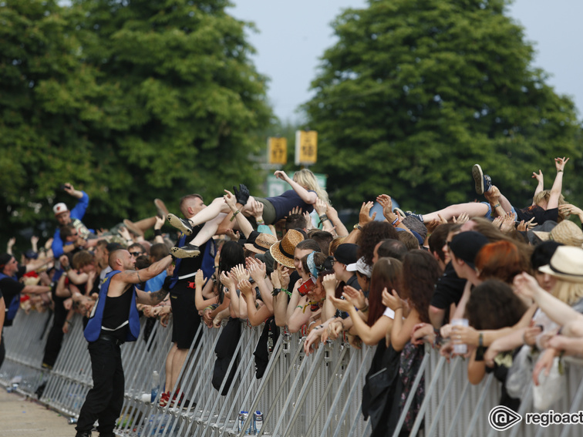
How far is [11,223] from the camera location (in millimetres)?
51410

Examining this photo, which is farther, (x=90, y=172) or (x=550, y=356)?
(x=90, y=172)

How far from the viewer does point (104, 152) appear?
2118 inches

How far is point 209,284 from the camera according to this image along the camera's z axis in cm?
1680

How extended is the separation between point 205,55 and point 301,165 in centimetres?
846

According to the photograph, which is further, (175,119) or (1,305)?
(175,119)

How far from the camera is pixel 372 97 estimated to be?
6226 centimetres

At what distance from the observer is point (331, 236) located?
14.2 m

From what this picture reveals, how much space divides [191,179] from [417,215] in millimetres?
39874

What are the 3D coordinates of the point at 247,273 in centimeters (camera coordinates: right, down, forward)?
(-38, 48, 1389)

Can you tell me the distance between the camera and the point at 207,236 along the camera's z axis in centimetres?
1669

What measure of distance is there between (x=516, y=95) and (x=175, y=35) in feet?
53.0

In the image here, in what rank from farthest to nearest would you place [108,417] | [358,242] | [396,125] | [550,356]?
[396,125], [108,417], [358,242], [550,356]

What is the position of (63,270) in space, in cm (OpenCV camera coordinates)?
(-356, 81, 2501)

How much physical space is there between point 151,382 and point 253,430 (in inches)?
228

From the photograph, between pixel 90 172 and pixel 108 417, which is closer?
pixel 108 417

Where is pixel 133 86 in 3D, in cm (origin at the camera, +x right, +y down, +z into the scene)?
(-536, -448, 5435)

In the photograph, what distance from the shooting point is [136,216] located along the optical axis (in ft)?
180

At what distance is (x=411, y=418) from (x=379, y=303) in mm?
965

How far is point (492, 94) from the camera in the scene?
63.3 meters

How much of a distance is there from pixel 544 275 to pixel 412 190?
5336 centimetres

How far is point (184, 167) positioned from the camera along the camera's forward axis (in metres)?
54.7

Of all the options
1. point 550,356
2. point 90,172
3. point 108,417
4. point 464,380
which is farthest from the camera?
point 90,172
